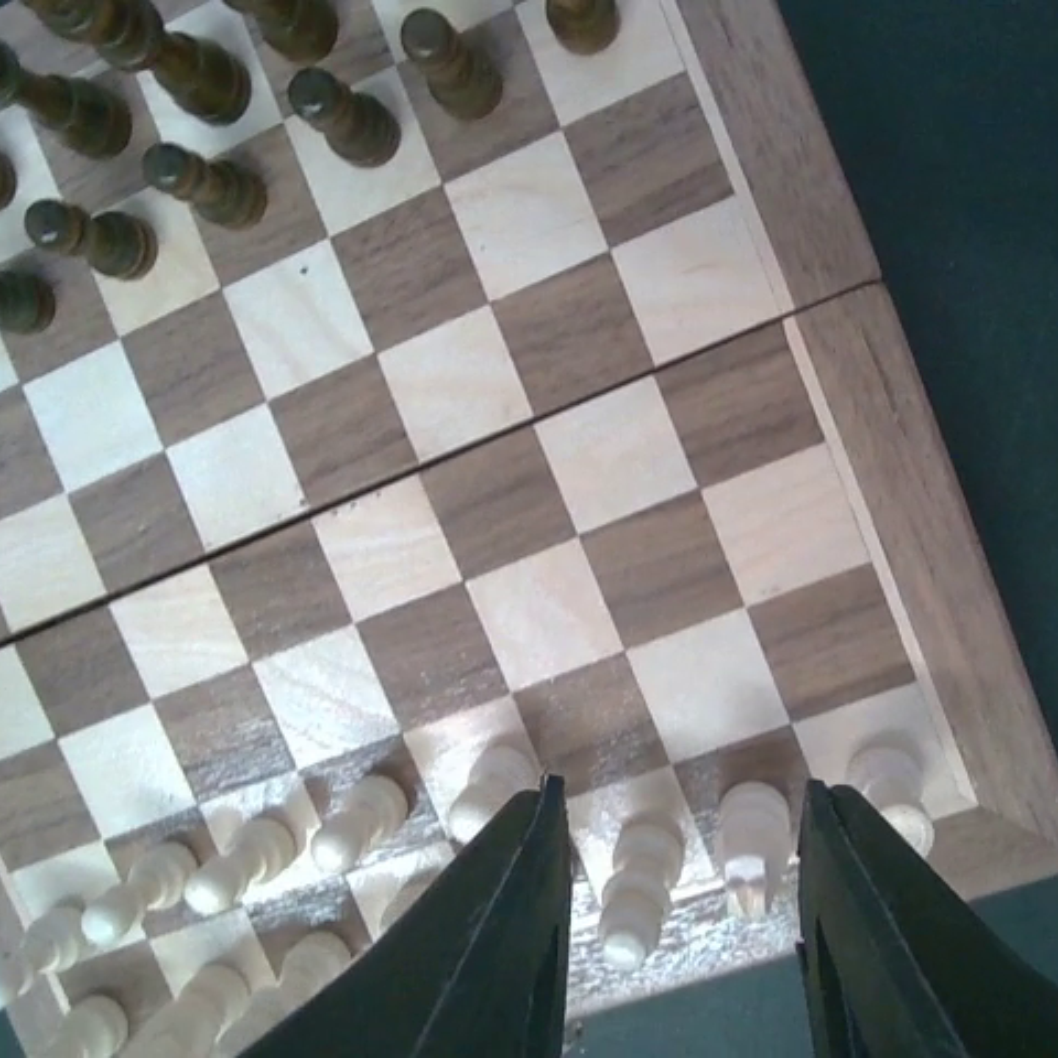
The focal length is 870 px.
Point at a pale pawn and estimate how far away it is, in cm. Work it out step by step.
Location: (375, 805)
Edge pixels: (317, 866), (398, 785)
Size in pixels = sqrt((398 - 317)**2 + (866 - 785)**2) = 115 px
Physical size ~ 2.8 cm
Depth = focal length * physical size / size in pixels = 870 * 2.8 / 115 = 21.2 cm
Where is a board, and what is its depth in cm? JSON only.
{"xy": [543, 446], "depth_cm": 20.3}
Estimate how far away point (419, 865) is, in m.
0.219
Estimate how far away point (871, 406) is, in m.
0.193
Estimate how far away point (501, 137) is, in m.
0.197
